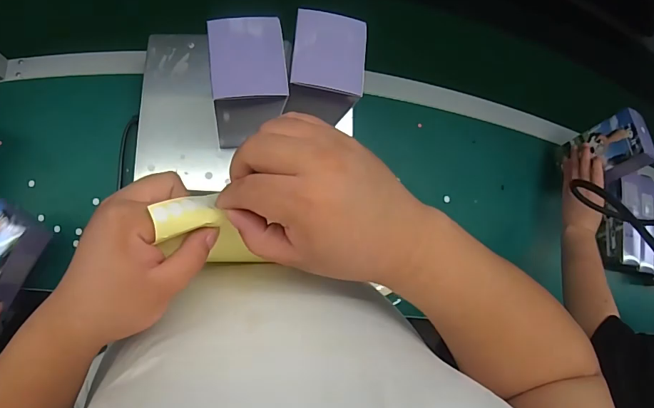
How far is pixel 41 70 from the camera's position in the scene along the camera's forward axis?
57.1cm

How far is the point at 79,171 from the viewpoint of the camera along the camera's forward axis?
571mm

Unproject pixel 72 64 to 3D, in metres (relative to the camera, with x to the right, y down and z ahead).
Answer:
(-0.380, -0.244, 0.590)

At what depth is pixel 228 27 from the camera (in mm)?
355

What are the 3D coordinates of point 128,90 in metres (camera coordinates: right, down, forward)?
(-0.291, -0.187, 0.615)

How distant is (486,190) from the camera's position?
0.700m

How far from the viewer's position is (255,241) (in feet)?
0.877

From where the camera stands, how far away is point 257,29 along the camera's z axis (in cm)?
36.0

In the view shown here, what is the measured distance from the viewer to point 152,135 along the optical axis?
0.519m

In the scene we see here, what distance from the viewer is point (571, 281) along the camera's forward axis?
0.573 m

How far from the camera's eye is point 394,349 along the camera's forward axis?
0.289m
